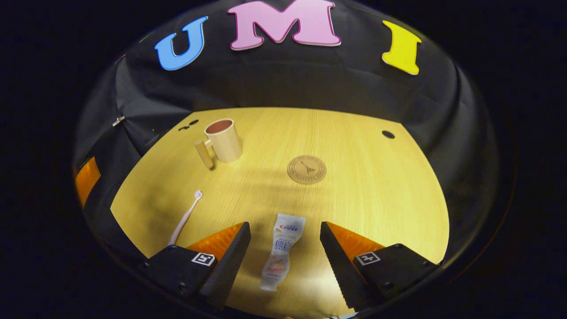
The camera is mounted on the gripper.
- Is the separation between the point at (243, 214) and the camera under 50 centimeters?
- yes
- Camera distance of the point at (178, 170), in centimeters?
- 33.6 centimeters
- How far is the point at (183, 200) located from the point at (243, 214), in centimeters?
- 16.1 centimeters
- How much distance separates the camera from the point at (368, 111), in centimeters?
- 48.4 centimeters
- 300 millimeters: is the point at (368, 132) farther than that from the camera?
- yes
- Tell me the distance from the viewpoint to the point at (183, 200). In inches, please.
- 10.4 inches
